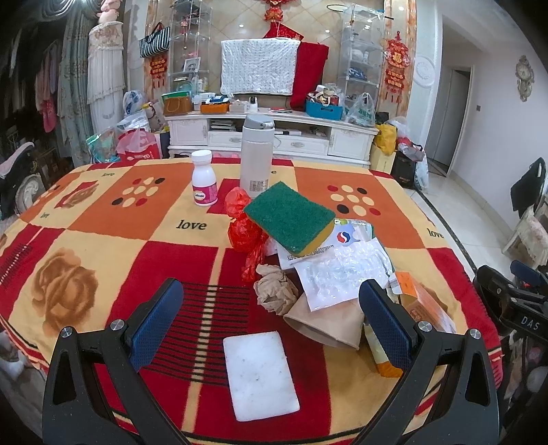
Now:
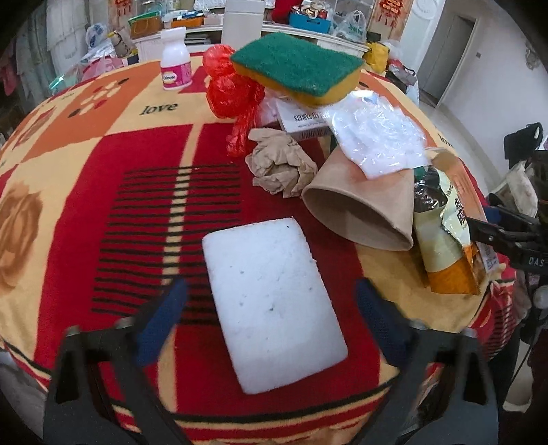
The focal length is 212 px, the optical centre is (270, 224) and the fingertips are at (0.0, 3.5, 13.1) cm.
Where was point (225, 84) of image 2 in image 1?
[240, 229]
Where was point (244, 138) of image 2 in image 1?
[253, 269]
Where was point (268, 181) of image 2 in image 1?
[265, 305]
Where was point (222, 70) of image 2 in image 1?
[238, 216]
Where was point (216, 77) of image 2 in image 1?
[234, 221]
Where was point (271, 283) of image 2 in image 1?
[258, 367]
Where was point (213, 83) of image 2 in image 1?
[232, 226]
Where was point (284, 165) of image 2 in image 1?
[275, 297]
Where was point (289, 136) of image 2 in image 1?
[282, 273]
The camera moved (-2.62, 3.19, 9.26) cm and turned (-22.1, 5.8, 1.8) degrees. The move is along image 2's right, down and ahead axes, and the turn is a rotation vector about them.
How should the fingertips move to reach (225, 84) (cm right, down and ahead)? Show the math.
Match in image 1: (240, 229)
Lens distortion: too large to triangulate
Depth by eye ≈ 15.5 cm
Right of the camera ≈ -4.1 cm
Down from the camera ≈ -12.5 cm
From the fingertips = (right, down, depth) − fingertips = (-4.1, -12.5, 15.5) − (0.0, 3.5, 13.1) = (-4.1, -16.0, 2.4) cm
Would closing now pinch that exact spot? no
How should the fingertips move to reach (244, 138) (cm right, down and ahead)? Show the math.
Match in image 1: (253, 269)
Lens distortion: too large to triangulate
Depth by eye ≈ 17.7 cm
Right of the camera ≈ -2.4 cm
Down from the camera ≈ -7.6 cm
From the fingertips = (right, down, depth) − fingertips = (-2.4, -7.6, 17.7) − (0.0, 3.5, 13.1) = (-2.4, -11.1, 4.6) cm
Would closing now pinch that exact spot? no
